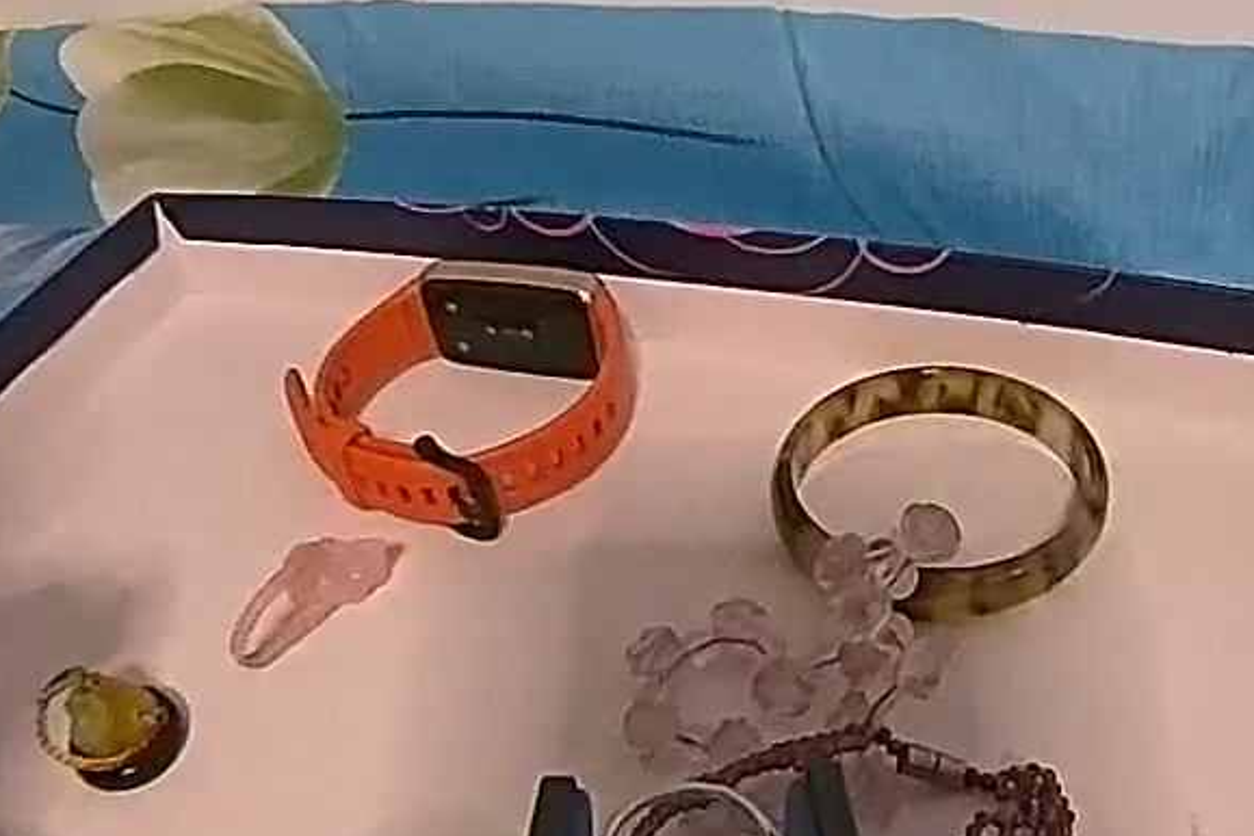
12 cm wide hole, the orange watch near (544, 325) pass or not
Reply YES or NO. YES
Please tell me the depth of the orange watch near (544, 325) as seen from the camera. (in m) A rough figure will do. 0.28 m
